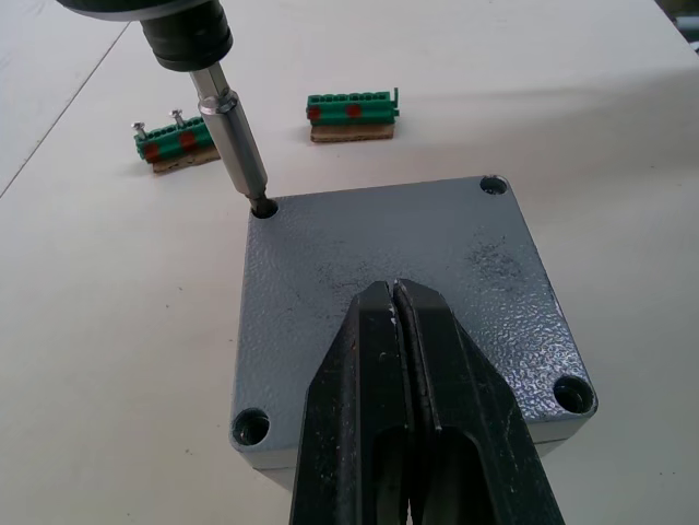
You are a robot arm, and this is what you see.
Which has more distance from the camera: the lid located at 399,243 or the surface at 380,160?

The surface at 380,160, by depth.

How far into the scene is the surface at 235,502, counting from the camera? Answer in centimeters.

Its depth is about 10.5 centimeters.

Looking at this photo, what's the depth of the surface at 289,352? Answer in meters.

It's about 0.100 meters away.

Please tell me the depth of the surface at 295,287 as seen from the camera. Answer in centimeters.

Depth: 11.1 centimeters.

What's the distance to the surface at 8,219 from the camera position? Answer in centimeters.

20.1 centimeters, roughly.

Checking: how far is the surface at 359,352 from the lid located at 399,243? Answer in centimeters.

Approximately 5.3 centimeters.

